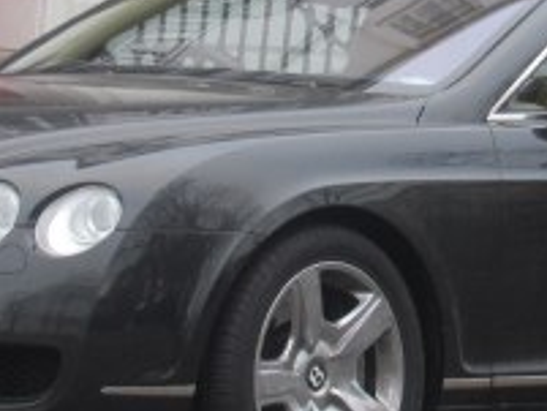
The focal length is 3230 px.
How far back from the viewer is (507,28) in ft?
27.6

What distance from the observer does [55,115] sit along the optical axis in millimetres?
7709

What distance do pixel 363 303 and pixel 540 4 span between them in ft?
3.91

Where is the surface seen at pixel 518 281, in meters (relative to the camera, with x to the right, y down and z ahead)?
(0.62, 0.19, 8.10)

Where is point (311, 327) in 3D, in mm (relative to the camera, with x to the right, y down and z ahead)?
(90, 290, 7652)

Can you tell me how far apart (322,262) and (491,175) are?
64cm

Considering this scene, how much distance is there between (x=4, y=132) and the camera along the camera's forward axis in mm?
7532

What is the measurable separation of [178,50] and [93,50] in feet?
1.20

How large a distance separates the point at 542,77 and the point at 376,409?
3.61ft

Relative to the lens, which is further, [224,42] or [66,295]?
[224,42]

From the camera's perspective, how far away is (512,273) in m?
8.09

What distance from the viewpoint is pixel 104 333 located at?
7252mm

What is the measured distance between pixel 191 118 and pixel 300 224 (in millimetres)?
368

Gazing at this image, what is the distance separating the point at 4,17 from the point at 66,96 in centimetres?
965

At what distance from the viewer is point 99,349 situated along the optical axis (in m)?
7.26

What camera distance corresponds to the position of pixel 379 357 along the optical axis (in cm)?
785

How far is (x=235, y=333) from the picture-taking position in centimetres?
743

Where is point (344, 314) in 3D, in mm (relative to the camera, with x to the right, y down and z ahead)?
(170, 261, 7751)

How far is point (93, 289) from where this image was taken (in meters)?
7.22
